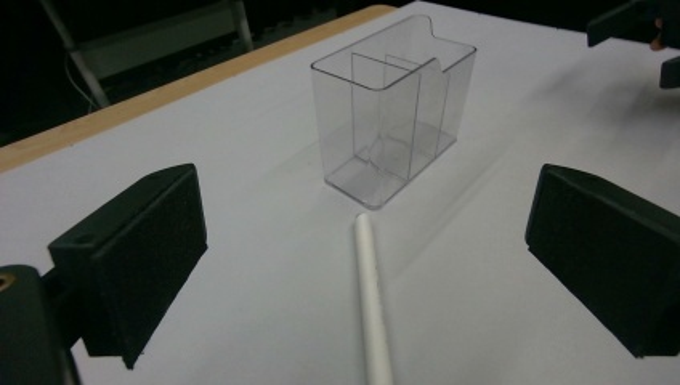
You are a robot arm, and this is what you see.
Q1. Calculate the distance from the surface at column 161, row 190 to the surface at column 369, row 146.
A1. 174 millimeters

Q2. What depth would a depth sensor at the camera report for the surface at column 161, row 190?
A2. 77 millimeters

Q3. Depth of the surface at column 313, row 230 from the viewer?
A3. 264 millimeters

